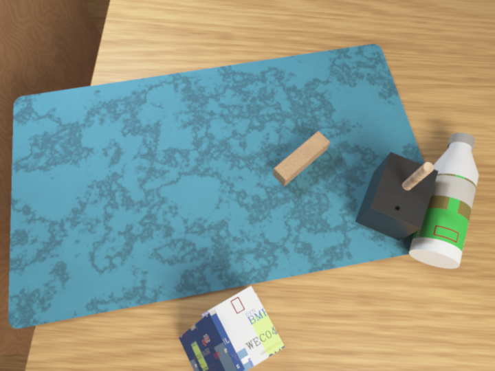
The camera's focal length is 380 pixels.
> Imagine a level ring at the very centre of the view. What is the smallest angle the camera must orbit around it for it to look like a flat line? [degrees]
~70°.
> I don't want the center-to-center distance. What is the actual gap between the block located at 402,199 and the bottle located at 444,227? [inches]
~0.2 inches.
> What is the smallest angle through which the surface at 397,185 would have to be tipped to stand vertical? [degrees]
~90°.
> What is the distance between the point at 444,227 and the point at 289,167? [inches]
~7.5 inches.
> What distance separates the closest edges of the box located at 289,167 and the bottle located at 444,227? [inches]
~5.2 inches.
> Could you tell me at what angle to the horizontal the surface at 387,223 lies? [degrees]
~90°.
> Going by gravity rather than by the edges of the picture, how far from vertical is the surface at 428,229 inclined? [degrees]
~42°.
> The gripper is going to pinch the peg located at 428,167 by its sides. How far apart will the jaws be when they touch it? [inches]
~0.4 inches.
